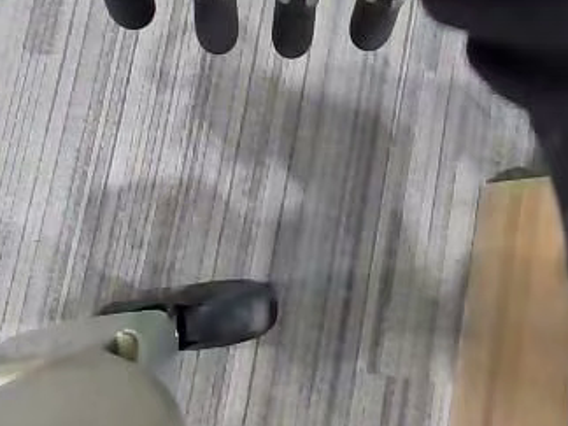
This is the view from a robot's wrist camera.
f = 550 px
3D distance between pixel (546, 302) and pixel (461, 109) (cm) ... 22.7
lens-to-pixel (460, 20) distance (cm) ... 6.8
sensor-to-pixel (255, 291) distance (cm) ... 57.3
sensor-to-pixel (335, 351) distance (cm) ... 60.0
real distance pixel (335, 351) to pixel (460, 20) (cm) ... 56.0
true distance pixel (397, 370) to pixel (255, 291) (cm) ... 17.9
